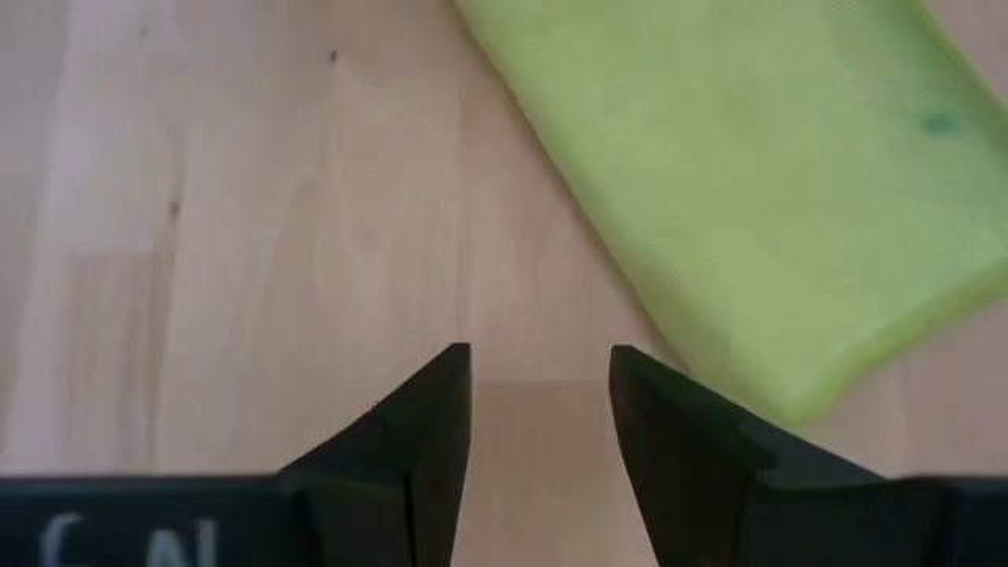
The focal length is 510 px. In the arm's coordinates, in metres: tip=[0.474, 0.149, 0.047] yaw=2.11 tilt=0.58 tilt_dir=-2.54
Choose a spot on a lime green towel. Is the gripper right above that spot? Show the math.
Lime green towel: pixel (772, 133)
Going straight down, the gripper lands at: (544, 381)
Offset right in the picture ≈ 0.073 m
Offset up in the picture ≈ 0.077 m
Picture right, in the arm's axes = (cos(yaw), sin(yaw)) = (cos(2.11), sin(2.11)) = (-0.513, 0.858)
Picture up, in the arm's axes = (-sin(yaw), cos(yaw)) = (-0.858, -0.513)
Move = offset right * picture right + offset up * picture up = 0.073 * (-0.513, 0.858) + 0.077 * (-0.858, -0.513) = (-0.104, 0.023) m
New position = tip + move = (0.474, 0.149) + (-0.104, 0.023) = (0.370, 0.172) m
Distance to move = sqrt((-0.104)^2 + 0.023^2) = 0.107 m
Lined up (within 0.02 m)? 0.107 >= 0.02, so no
